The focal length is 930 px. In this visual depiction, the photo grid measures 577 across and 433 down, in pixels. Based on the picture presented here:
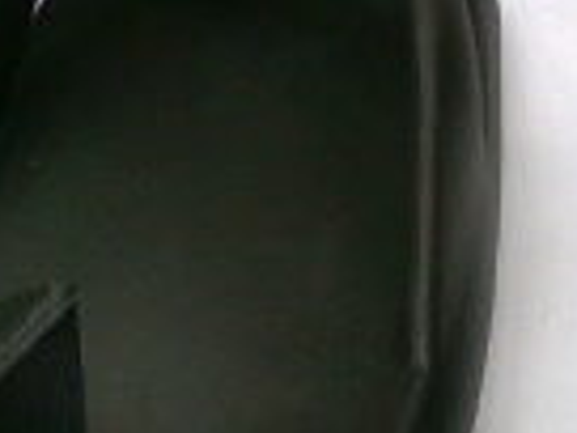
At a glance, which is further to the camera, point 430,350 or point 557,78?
point 557,78

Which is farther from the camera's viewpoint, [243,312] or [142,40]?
[142,40]

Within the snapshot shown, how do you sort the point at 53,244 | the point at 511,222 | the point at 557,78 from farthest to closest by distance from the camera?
1. the point at 557,78
2. the point at 511,222
3. the point at 53,244

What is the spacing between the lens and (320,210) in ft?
0.577

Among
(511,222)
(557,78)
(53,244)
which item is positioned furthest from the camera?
(557,78)

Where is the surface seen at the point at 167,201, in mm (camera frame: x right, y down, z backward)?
(-23, -2, -178)

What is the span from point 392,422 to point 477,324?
1.07 inches

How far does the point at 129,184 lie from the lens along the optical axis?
7.13 inches

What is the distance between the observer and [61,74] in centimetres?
21.0

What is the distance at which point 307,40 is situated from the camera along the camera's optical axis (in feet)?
0.744

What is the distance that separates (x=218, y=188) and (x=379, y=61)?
0.201 ft

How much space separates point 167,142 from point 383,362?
0.072 meters

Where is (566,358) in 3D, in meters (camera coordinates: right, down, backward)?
(0.052, 0.027, -0.170)

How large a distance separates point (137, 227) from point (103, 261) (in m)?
0.010

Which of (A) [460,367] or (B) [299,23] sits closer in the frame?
(A) [460,367]

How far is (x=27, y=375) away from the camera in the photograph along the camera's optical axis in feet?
0.263

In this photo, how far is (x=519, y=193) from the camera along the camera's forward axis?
0.209 m

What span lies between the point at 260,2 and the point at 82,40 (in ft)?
0.155

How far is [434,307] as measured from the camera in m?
0.142

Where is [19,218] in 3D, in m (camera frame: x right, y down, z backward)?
(-0.049, 0.001, -0.174)

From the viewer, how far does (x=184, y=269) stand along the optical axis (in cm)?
16.4

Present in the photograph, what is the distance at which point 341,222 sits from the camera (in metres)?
0.173

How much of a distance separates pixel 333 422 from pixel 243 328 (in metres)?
0.024
